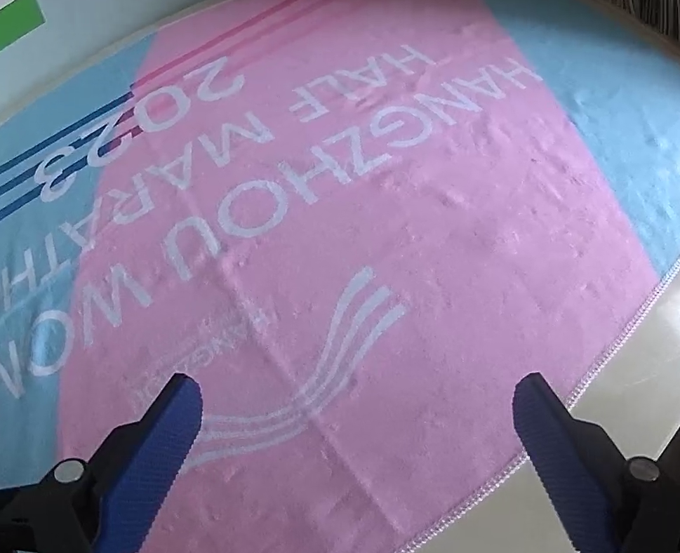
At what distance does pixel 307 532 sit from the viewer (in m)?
0.188

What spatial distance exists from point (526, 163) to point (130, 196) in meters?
0.303

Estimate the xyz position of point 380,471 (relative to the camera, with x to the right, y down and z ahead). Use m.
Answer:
(0.019, 0.098, 0.202)

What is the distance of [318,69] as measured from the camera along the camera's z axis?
1.203ft

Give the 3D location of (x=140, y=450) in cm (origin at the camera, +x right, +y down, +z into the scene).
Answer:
(-4.2, 3.6, 7.9)

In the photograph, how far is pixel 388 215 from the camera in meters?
0.279

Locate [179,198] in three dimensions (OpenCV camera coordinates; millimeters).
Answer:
(-118, -57, 298)

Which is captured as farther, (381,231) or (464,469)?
(381,231)

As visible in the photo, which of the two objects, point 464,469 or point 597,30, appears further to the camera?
point 597,30

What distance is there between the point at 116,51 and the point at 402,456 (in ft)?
1.747

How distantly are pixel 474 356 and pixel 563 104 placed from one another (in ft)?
0.844

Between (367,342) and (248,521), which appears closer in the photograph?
(248,521)

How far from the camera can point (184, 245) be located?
0.277 m

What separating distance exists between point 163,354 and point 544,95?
37.2 centimetres

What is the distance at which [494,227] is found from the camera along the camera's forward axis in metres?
0.270

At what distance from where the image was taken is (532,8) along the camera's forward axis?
43.3cm

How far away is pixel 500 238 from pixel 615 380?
0.386 ft

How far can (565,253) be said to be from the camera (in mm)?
257

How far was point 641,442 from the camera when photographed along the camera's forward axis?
194mm

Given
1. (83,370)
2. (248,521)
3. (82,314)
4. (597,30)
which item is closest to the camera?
(248,521)

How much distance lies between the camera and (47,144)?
35.2cm

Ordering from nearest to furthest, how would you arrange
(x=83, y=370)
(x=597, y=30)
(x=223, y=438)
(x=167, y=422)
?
(x=167, y=422), (x=223, y=438), (x=83, y=370), (x=597, y=30)

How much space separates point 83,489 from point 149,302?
20.6cm
